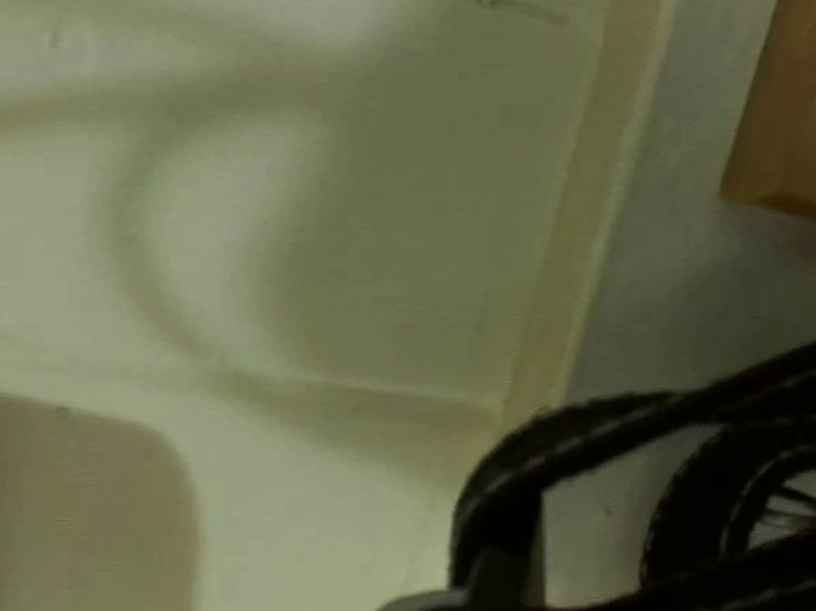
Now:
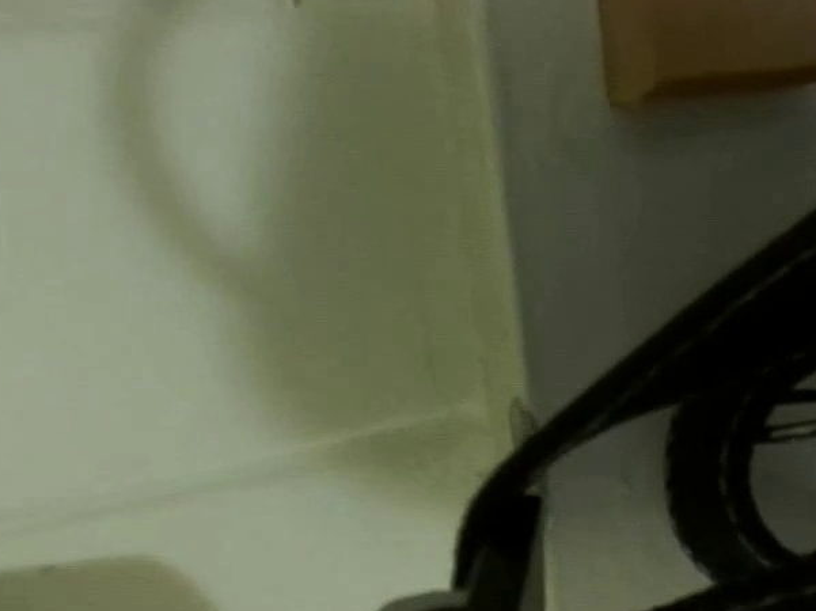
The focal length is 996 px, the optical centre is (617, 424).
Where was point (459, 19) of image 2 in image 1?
[626, 76]
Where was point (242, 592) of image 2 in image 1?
[228, 491]
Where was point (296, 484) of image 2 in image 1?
[315, 413]
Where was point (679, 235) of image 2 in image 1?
[729, 323]
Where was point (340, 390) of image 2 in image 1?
[387, 344]
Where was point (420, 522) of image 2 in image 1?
[405, 486]
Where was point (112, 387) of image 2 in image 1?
[195, 267]
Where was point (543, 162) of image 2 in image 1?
[649, 220]
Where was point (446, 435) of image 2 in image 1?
[459, 417]
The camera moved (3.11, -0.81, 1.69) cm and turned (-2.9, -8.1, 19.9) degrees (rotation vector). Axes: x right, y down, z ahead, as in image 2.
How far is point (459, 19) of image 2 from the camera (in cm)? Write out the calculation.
In image 1: (626, 76)
Lens distortion: small
Without the rotation = (626, 76) rotated by (2.9, 8.1, -19.9) degrees = (635, 12)
Parallax in x = 635 - 459 = 176 px
Pixels from centre = 635 - 617 = 18 px
Depth = (focal length * move right - pixels from centre * move ahead) / parallax = (996 * 3.11 - 18 * 1.69) / 176 = (3097.56 - 30.42) / 176 = 3067.14 / 176 = 17.4 cm
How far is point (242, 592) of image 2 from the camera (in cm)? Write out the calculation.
In image 1: (228, 491)
Lens distortion: small
Without the rotation = (228, 491) rotated by (2.9, 8.1, -19.9) degrees = (416, 539)
Parallax in x = 416 - 242 = 174 px
Pixels from centre = 416 - 617 = -201 px
Depth = (focal length * move right - pixels from centre * move ahead) / parallax = (996 * 3.11 - (-201) * 1.69) / 174 = (3097.56 - (-339.69)) / 174 = 3437.25 / 174 = 19.8 cm
